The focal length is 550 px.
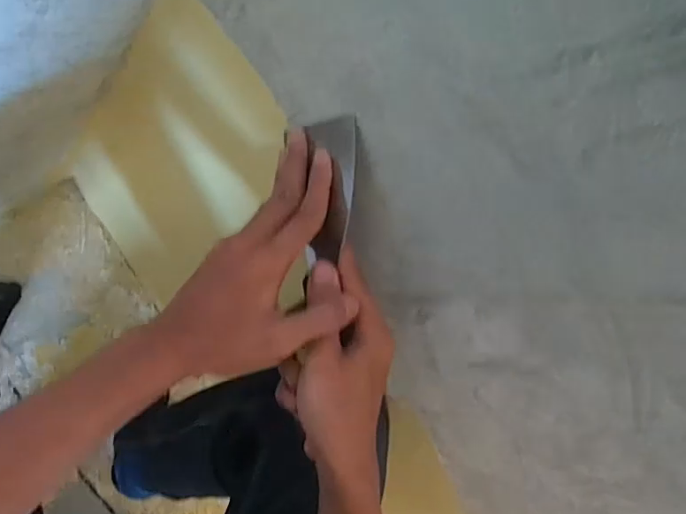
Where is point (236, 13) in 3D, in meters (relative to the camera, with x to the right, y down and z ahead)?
(-0.060, -0.168, 0.342)

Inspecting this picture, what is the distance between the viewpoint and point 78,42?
368mm

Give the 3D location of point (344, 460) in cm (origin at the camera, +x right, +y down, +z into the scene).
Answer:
(0.5, 12.3, 32.0)

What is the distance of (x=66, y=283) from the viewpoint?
2.558 ft

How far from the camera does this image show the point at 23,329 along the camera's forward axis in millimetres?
726

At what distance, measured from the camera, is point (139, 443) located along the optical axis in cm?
67.3

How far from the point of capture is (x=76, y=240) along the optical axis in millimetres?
800

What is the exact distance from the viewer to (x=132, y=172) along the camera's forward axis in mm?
608

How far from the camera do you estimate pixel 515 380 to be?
0.352 m

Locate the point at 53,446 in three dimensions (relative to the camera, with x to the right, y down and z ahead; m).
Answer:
(-0.156, 0.102, 0.254)

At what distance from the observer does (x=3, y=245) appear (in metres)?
0.737

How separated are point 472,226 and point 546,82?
107 millimetres

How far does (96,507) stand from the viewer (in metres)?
0.737
